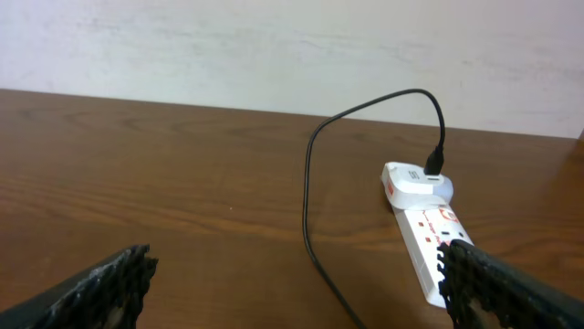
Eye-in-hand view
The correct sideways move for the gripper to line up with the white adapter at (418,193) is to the right.
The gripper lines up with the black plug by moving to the right.
